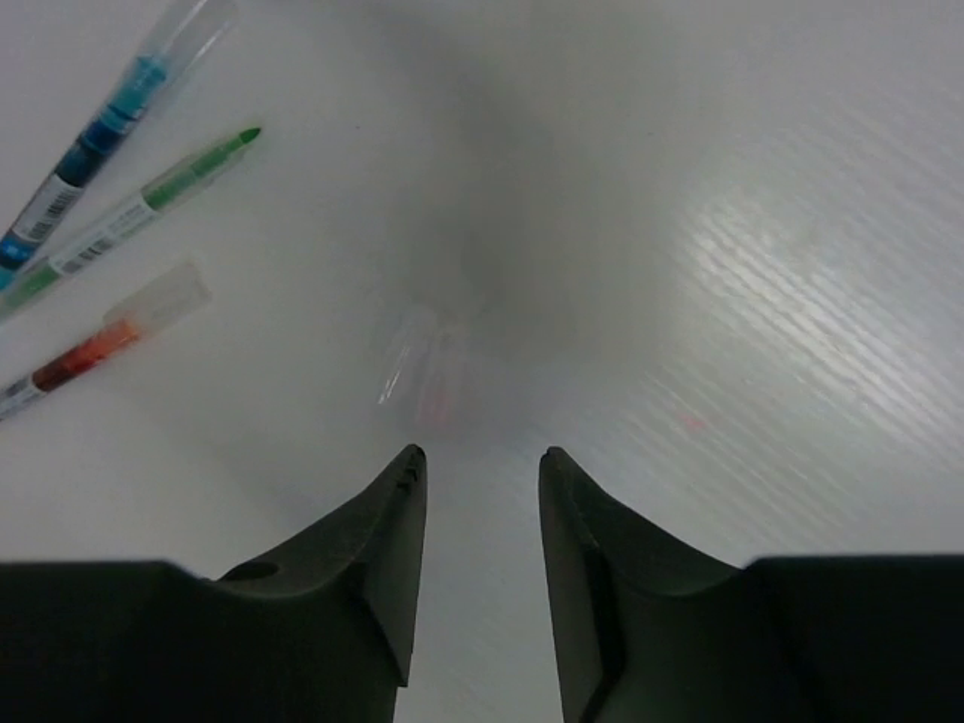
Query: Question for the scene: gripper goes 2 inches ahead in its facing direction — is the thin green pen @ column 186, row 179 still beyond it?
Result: Yes
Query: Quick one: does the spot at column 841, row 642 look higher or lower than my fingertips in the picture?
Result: Lower
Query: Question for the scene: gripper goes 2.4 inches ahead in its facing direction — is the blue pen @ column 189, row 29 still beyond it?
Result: Yes
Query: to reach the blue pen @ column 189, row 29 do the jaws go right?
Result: No
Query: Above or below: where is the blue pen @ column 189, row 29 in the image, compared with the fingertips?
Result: Above
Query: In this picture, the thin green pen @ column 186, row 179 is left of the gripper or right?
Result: left
